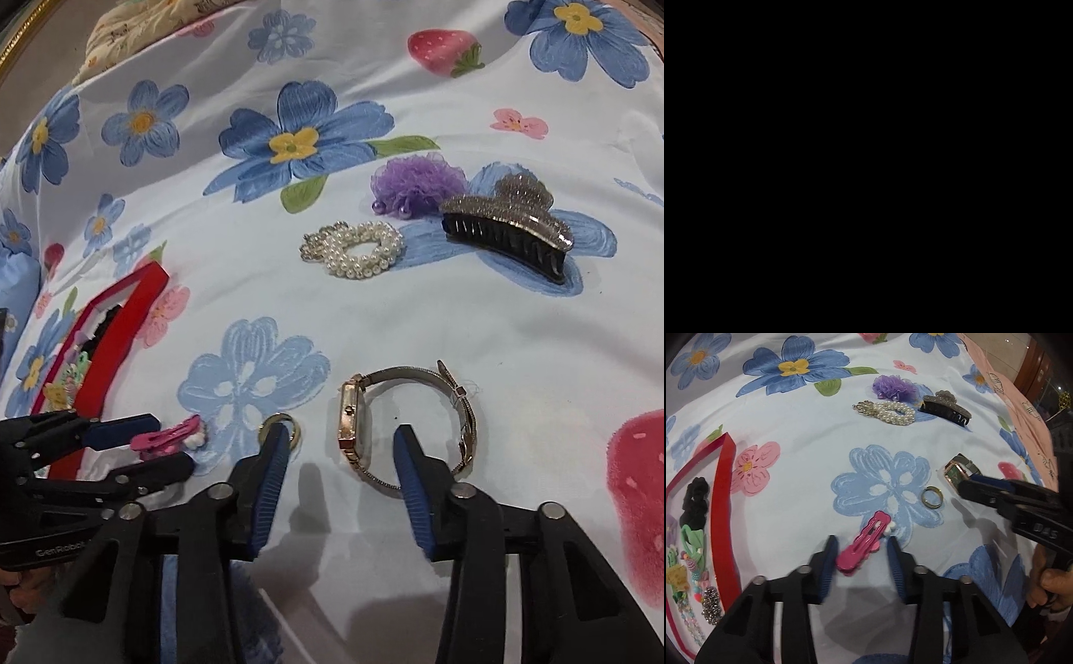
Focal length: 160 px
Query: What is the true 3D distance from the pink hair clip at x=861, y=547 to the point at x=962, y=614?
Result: 84 mm.
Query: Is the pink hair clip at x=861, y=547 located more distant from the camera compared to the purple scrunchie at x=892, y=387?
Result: Nope.
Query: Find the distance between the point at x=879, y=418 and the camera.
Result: 192 mm.
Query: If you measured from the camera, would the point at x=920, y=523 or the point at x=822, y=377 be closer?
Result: The point at x=920, y=523.
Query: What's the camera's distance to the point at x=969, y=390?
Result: 324 mm.
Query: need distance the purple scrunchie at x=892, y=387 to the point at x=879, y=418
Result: 87 mm.
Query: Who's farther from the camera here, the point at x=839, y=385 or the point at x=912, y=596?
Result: The point at x=839, y=385.
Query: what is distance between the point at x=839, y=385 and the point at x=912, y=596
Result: 309 mm.
